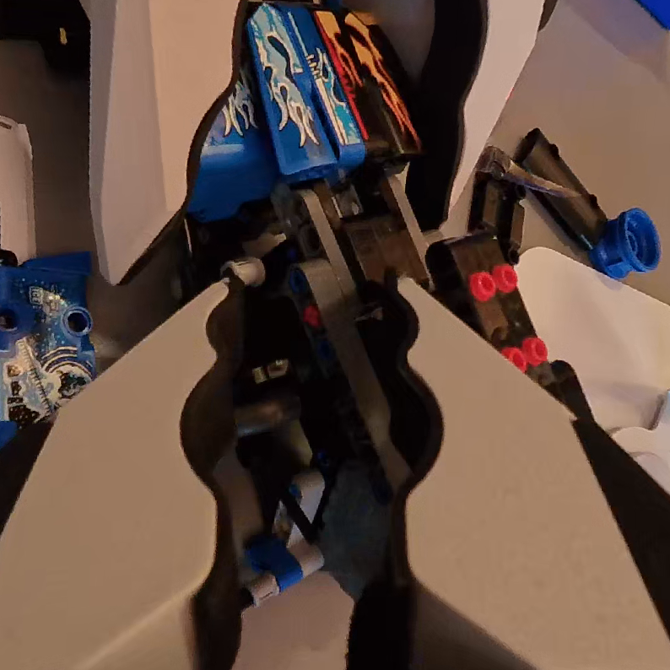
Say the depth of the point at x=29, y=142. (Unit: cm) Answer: ~17.1 cm
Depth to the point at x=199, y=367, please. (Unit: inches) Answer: ~4.1 in
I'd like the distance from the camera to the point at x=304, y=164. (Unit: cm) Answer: ~14.2 cm
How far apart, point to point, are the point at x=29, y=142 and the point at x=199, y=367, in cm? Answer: ~10.4 cm
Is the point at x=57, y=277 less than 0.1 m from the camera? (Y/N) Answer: N
